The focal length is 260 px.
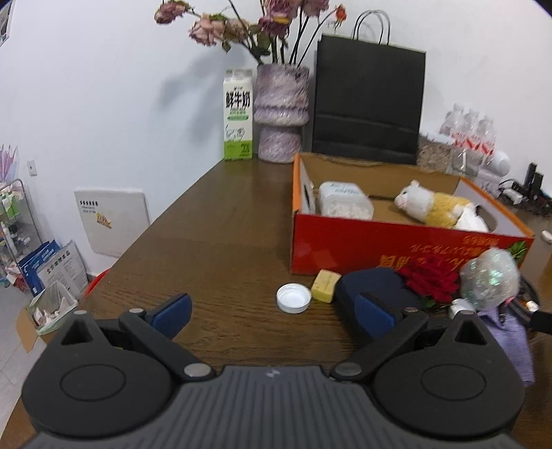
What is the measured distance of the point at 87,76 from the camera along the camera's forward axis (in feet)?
2.075

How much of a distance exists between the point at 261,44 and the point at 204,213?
41.7cm

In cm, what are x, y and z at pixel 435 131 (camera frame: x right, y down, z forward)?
(46.6, -28.7, 59.8)

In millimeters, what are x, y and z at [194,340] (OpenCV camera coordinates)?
(-65, 89, 190)

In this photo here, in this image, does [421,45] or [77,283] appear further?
[77,283]

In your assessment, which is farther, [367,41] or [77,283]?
[77,283]

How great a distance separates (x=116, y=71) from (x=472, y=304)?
1044 mm

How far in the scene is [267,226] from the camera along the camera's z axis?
1.145 ft

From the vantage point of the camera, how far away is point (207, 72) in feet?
2.026

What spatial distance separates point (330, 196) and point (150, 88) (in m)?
0.690

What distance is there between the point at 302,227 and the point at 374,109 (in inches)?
17.43

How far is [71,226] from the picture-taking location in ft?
3.284

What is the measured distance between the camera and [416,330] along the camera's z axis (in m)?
0.075

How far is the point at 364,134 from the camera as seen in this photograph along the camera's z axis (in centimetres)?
54.3

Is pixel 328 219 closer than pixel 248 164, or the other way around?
pixel 328 219

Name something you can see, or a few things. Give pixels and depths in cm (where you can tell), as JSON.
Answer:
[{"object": "black paper bag", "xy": [369, 103], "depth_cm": 50.8}, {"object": "yellow block", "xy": [325, 282], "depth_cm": 23.7}, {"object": "plush toy", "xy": [434, 207], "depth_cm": 32.2}, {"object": "red cardboard box", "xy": [379, 241], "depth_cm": 22.9}, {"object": "milk carton", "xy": [238, 114], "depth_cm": 57.9}, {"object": "dark blue pouch", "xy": [373, 286]}]

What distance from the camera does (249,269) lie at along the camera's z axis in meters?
0.272

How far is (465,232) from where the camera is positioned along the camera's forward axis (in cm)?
21.1
